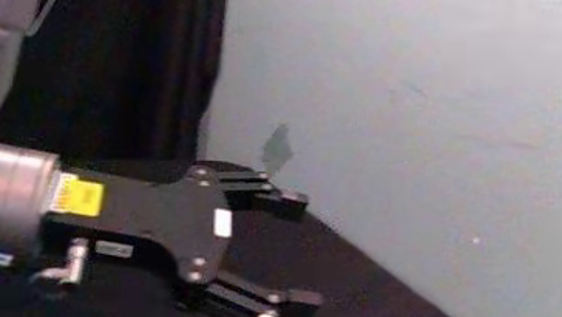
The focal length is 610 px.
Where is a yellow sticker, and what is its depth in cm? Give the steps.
Position in the image: (77, 198)
Opposite edges: (55, 190), (102, 202)
Size in the image = √((102 − 55)² + (202 − 190)²) = 49 px
Real size ≈ 2.5 cm
Distance from the camera = focal length × real size ÷ size in the image = 610 × 2.5 ÷ 49 = 31.1 cm
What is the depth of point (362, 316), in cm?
52.4
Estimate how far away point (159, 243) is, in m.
0.312
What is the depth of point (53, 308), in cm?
46.2
